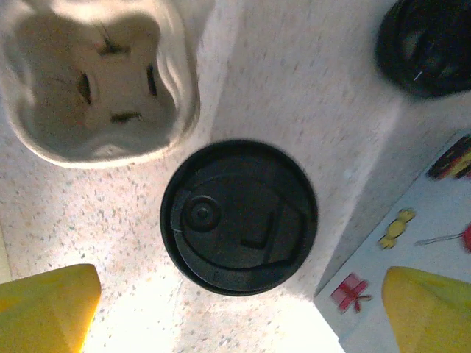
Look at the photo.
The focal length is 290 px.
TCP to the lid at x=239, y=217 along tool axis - 0.056 m.
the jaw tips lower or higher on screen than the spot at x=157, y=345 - Higher.
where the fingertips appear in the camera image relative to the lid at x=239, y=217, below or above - Below.
